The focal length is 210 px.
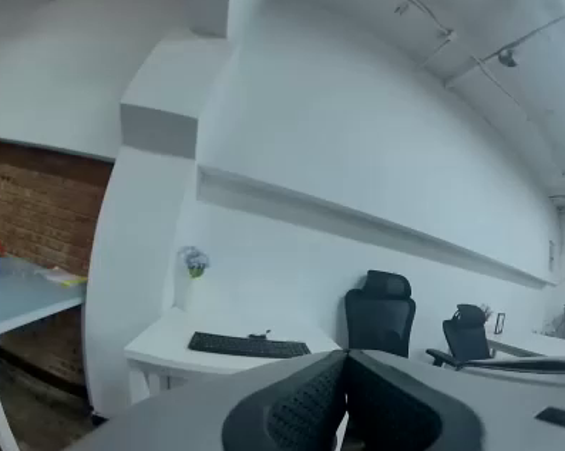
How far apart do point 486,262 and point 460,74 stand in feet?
6.227

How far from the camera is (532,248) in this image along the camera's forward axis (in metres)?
1.608

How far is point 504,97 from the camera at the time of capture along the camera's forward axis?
4.044ft

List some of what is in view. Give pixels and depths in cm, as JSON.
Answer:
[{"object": "keyboard", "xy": [249, 343], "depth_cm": 76.3}]

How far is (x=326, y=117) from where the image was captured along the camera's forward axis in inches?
47.76

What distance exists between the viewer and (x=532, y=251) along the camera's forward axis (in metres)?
1.602

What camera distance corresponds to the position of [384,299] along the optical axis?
1.204 metres

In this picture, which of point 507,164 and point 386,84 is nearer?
point 386,84

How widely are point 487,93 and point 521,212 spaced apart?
1554 mm

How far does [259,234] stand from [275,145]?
1.604 feet

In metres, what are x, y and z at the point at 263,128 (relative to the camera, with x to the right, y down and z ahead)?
(-0.114, -0.516, 1.140)

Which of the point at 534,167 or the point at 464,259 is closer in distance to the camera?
the point at 464,259

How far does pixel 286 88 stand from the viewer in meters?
1.187

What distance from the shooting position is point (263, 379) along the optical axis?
7.5cm

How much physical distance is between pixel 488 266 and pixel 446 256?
0.796m

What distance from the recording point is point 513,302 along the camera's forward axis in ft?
5.278

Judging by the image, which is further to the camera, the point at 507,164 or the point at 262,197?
the point at 507,164

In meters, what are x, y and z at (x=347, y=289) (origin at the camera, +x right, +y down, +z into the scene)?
(0.407, 0.413, 1.287)
